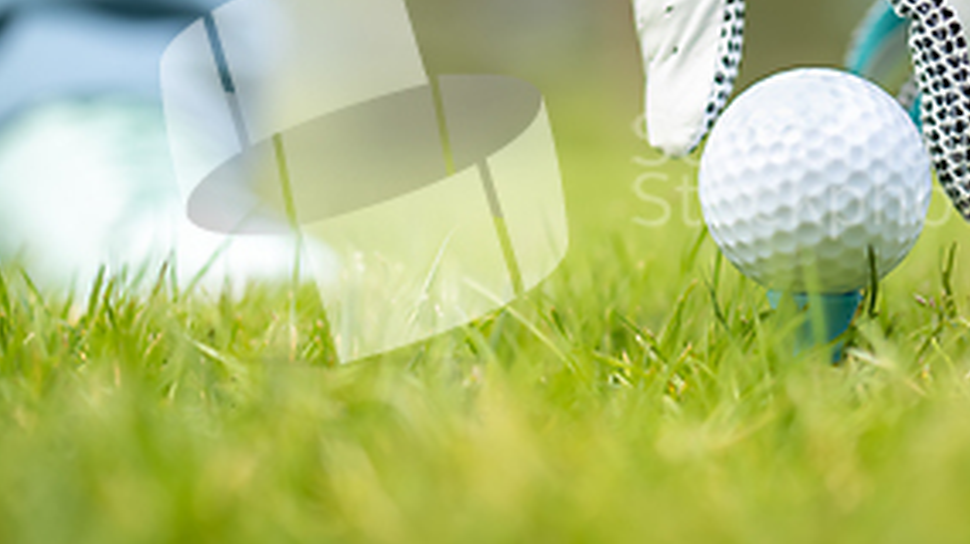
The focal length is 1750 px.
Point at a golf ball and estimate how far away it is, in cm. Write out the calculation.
Pixel: (815, 181)
Edge pixels: (702, 168), (927, 198)
Size in pixels = √((927 - 702)² + (198 - 168)²) = 227 px
Physical size ≈ 4.2 cm
Depth = focal length · physical size / size in pixels = 1750 · 4.2 / 227 = 32.4 cm
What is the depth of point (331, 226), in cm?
42.3
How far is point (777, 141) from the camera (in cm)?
32.3
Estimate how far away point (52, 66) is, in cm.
48.6
